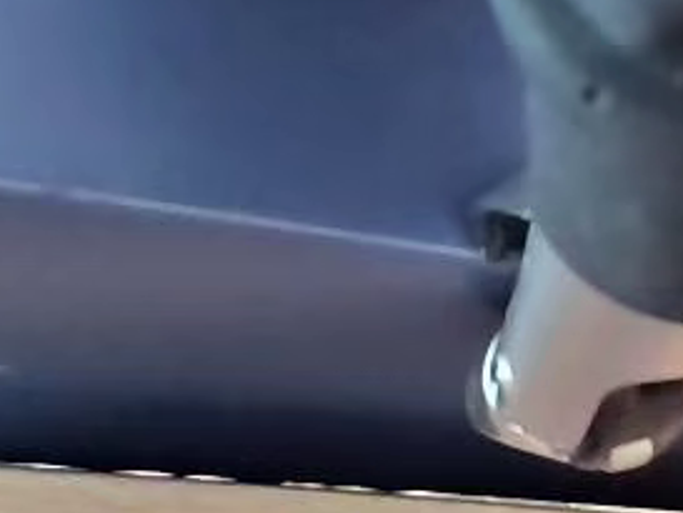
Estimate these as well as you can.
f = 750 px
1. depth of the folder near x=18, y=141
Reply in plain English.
It's roughly 8.5 centimetres from the lens.
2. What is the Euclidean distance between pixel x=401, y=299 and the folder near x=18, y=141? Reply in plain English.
My estimate is 4.4 centimetres.
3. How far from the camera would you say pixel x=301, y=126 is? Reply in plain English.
Depth: 8.3 centimetres.
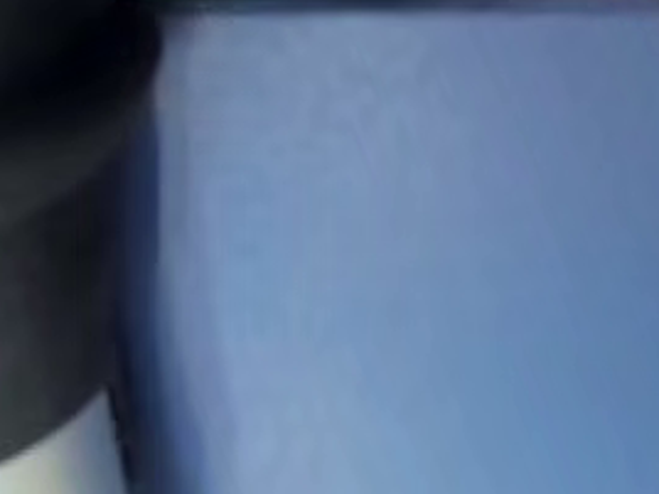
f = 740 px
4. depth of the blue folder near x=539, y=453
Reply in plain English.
It's roughly 9.1 centimetres from the lens.
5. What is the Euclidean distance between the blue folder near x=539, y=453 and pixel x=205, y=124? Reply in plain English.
My estimate is 5.4 centimetres.
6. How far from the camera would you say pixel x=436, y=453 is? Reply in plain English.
Depth: 9.1 centimetres.
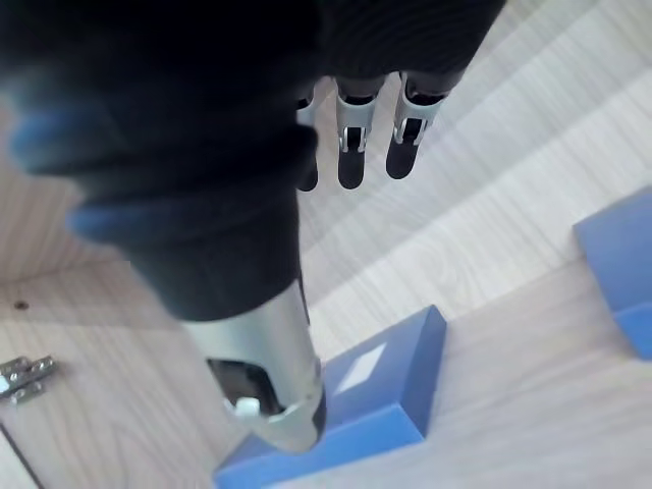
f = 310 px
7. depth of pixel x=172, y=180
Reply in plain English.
It's roughly 4.5 centimetres from the lens.
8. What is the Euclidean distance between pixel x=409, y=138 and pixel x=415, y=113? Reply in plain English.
My estimate is 1.9 centimetres.
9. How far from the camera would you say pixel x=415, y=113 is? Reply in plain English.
Depth: 13.4 centimetres.
